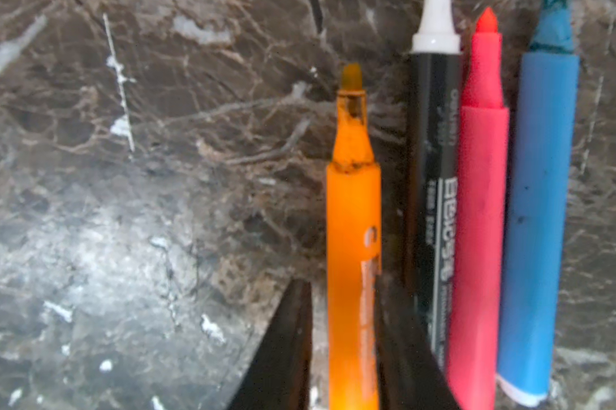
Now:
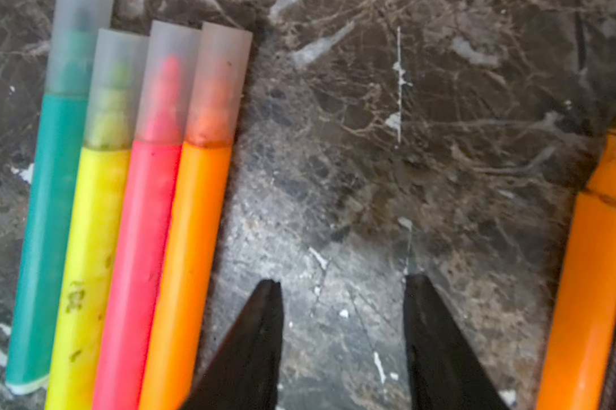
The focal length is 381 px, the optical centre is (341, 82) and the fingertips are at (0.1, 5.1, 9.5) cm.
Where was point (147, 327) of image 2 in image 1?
out of view
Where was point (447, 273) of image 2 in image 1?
[219, 285]
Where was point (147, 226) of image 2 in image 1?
out of view
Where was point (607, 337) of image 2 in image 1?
[370, 308]
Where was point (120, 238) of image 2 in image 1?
out of view
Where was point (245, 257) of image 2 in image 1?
out of view
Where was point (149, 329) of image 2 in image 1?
out of view
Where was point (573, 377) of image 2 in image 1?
[351, 359]
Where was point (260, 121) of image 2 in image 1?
out of view
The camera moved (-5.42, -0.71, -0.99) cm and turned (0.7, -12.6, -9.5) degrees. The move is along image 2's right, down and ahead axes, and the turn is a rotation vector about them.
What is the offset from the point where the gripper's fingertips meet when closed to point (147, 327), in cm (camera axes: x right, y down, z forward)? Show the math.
Match in image 1: out of view, so can't triangulate
Depth by eye: about 12.6 cm
Right of the camera: about -6.5 cm
Down from the camera: about 7.6 cm
Offset = (right, down, depth) - fingertips = (-6.5, 7.6, 12.6) - (0.1, 5.1, 9.5) = (-6.6, 2.5, 3.1) cm
Between the fingers? no
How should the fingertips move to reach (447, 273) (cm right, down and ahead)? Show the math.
Match in image 1: (219, 285)
Lens distortion: small
With the camera's turn undone = (219, 285) rotated by (-0.7, 12.6, 9.5) degrees = (276, 265)
Shift in x = 276 - 447 = -171 px
Pixels from centre = 276 - 341 = -65 px
Depth = (focal length * move right - pixels from centre * move ahead) / shift = (381 * (-5.42) - (-65) * (-0.99)) / (-171) = (-2065.02 - 64.35) / (-171) = -2129.37 / (-171) = 12.5 cm
Right of the camera: about 3.5 cm
Down from the camera: about 5.9 cm
Offset = (right, down, depth) - fingertips = (3.5, 5.9, 12.5) - (0.1, 5.1, 9.5) = (3.4, 0.8, 3.0) cm
Between the fingers? no
